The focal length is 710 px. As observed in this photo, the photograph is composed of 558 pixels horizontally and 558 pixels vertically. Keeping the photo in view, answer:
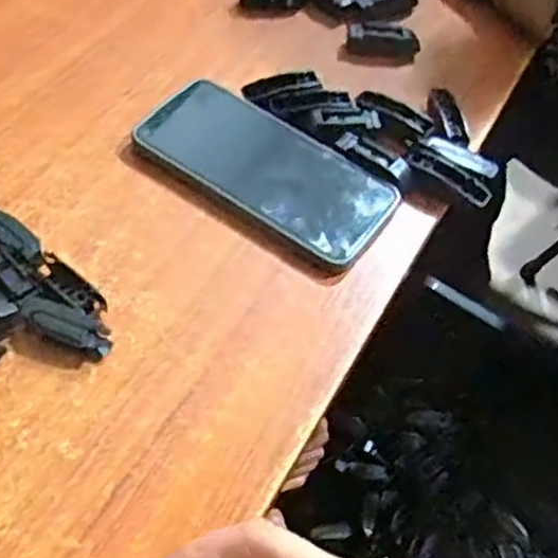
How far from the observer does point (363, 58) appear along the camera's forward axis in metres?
0.540

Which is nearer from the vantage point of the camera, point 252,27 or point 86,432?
point 86,432

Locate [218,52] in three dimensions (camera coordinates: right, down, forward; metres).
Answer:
(-0.045, -0.168, 0.529)

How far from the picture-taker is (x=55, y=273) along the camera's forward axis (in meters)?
0.392

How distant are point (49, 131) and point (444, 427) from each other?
530 mm

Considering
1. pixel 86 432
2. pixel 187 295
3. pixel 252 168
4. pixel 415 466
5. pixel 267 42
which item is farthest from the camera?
pixel 415 466

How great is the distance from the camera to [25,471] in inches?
13.12

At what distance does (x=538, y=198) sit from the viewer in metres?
1.254

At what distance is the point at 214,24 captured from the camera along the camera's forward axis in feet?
1.788

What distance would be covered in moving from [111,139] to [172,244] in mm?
95

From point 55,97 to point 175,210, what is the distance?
127 millimetres

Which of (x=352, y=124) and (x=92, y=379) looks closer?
(x=92, y=379)

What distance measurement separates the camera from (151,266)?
41.4 cm

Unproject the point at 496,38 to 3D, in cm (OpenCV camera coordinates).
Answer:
(16.9, -18.8, 56.5)

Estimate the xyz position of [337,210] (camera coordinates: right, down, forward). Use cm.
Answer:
(3.6, -4.2, 44.0)

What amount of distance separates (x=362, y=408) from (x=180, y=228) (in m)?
0.422

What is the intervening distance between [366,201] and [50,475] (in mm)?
244

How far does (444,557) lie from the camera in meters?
0.726

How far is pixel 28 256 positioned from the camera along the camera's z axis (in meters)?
0.392

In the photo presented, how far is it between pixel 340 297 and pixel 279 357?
55 millimetres

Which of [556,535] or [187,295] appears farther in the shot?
[556,535]

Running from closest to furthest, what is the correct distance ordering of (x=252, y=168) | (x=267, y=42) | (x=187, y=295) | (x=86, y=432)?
(x=86, y=432), (x=187, y=295), (x=252, y=168), (x=267, y=42)

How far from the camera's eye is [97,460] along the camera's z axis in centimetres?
34.0
